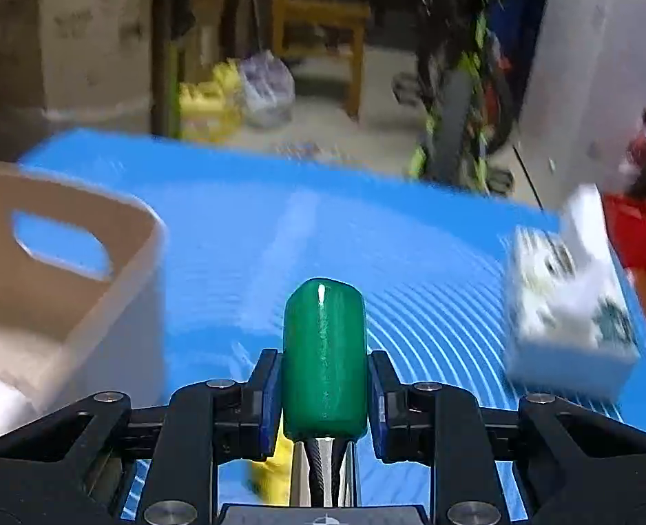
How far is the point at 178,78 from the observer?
1499mm

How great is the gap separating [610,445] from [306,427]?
2.59 inches

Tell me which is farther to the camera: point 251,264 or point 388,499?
point 251,264

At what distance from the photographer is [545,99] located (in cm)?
162.4

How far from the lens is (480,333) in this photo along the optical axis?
1.248ft

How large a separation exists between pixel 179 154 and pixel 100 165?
9.4cm

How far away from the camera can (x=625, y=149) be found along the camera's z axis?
127.0 centimetres

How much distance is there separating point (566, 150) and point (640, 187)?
1.188 ft

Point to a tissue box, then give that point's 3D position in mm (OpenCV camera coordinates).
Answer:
(571, 322), at (163, 40, 311)

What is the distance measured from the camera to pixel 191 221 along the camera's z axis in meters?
0.47

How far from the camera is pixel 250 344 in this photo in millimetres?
350

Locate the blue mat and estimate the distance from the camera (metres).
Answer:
[399, 232], 0.488 metres

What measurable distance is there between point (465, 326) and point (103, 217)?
270 mm

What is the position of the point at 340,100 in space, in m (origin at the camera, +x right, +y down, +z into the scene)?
(0.077, -0.712, 2.203)

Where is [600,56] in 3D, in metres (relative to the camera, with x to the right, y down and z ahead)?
(0.754, -0.556, 1.175)

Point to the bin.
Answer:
[102, 315]

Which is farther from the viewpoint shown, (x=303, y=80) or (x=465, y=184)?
(x=303, y=80)

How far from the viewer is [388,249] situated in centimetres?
46.2

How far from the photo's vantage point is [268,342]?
1.166ft

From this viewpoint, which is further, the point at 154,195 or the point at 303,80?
the point at 303,80
